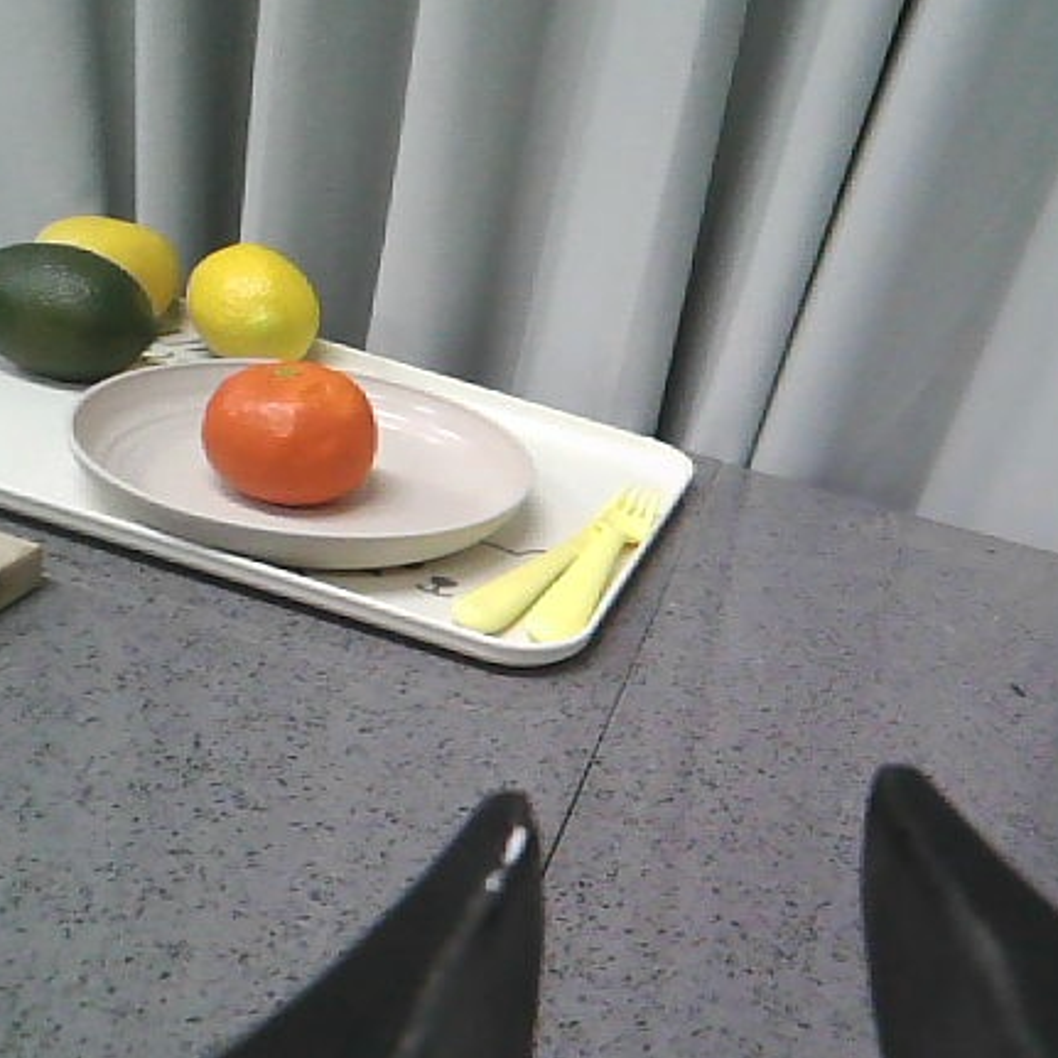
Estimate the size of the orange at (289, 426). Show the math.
Physical size ≈ 6.4 cm
Opposite edges: (289, 362), (289, 504)
Size in the image = 504 − 362 = 142 px
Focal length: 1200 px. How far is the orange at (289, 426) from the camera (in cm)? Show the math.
Distance from the camera = focal length × physical size ÷ size in the image = 1200 × 6.4 ÷ 142 = 54.1 cm
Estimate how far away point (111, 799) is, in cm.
35.7
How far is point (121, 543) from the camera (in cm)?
48.3
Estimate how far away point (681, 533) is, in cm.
63.2
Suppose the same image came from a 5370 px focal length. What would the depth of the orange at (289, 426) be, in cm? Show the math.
Distance from the camera = focal length × physical size ÷ size in the image = 5370 × 6.4 ÷ 142 = 242.0 cm
